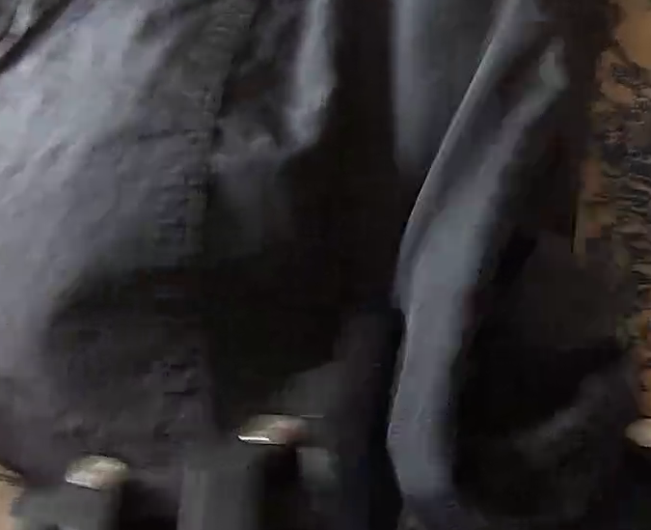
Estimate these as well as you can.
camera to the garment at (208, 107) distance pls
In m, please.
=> 0.140 m
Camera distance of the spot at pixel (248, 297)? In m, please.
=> 0.127 m
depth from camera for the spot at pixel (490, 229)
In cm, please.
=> 9.8 cm
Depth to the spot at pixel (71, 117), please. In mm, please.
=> 157 mm
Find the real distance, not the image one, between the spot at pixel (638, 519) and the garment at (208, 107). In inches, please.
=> 4.9 in
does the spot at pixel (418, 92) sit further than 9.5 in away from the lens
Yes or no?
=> no
